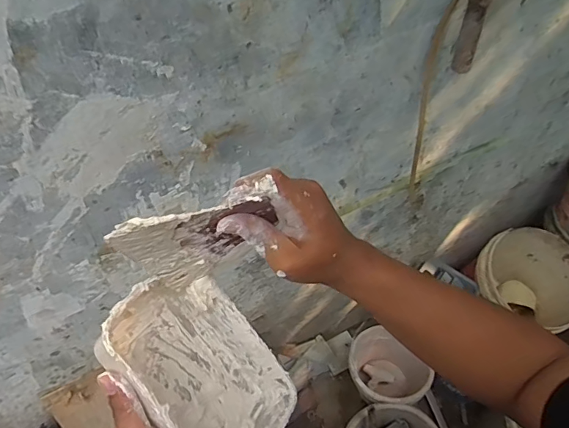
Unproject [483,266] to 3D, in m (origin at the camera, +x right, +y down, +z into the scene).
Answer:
(0.610, 0.162, 1.347)

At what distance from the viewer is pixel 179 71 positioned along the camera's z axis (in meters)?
0.531

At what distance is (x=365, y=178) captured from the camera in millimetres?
909

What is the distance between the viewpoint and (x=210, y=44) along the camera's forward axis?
1.717 feet

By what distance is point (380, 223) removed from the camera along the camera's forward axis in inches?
42.88

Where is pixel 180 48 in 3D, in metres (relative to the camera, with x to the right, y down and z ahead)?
(-0.114, -0.183, 0.511)

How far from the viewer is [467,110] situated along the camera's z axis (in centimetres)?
90.5

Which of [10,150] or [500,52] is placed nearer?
[10,150]

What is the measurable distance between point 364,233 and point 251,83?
0.594 metres

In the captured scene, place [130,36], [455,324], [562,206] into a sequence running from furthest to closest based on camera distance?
[562,206] → [130,36] → [455,324]

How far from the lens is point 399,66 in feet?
2.331

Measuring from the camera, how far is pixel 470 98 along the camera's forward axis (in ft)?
2.876

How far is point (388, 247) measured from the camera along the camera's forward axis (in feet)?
4.030

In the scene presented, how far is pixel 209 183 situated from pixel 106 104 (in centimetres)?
21.3

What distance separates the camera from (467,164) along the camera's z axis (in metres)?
1.088

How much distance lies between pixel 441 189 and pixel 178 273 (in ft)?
2.929

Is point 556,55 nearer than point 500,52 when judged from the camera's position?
No

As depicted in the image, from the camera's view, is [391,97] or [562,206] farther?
[562,206]

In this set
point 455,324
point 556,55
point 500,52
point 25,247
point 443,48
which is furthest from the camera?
point 556,55

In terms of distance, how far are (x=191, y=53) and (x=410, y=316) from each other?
0.372 metres

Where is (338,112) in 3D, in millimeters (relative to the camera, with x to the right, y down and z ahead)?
(87, -160, 719)

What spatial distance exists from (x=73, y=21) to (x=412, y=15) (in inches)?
17.37

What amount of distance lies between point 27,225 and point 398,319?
1.605ft
